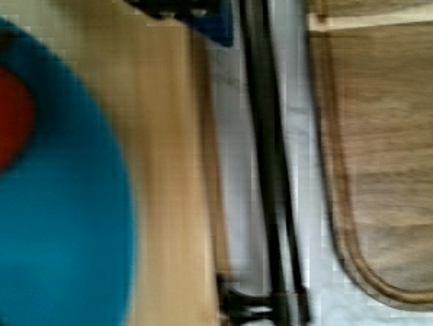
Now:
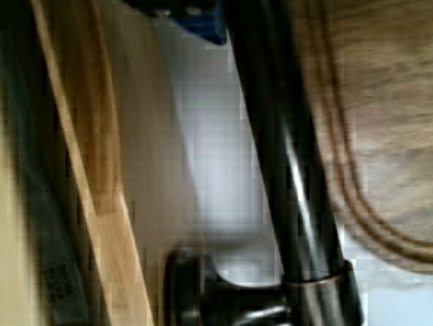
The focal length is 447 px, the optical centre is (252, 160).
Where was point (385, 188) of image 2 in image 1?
[374, 249]
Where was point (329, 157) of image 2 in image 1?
[338, 224]
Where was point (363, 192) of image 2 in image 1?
[360, 250]
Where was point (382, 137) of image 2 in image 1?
[372, 216]
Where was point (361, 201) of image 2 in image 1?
[359, 255]
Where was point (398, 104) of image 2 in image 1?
[384, 197]
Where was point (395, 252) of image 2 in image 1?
[378, 293]
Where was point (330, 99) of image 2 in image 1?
[342, 188]
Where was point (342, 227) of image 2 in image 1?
[343, 275]
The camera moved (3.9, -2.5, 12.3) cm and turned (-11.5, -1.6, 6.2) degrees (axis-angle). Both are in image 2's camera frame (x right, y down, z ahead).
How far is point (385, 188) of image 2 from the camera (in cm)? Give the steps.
In image 1: (374, 249)
Lens distortion: small
Without the rotation = (374, 249) rotated by (11.5, 1.6, -6.2) degrees = (389, 144)
Disparity in y = 144 − 188 = -44 px
Pixels from centre = 144 − 160 = -16 px
Depth = (focal length × move down − pixels from centre × move ahead) / disparity = (447 × (-2.5) − (-16) × 12.3) / (-44) = (-1117.5 − (-196.8)) / (-44) = -920.7 / (-44) = 20.9 cm
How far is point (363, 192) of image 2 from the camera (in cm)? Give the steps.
In image 1: (360, 250)
Lens distortion: small
Without the rotation = (360, 250) rotated by (11.5, 1.6, -6.2) degrees = (376, 147)
Disparity in y = 147 − 192 = -45 px
Pixels from centre = 147 − 160 = -13 px
Depth = (focal length × move down − pixels from centre × move ahead) / disparity = (447 × (-2.5) − (-13) × 12.3) / (-45) = (-1117.5 − (-159.9)) / (-45) = -957.6 / (-45) = 21.3 cm
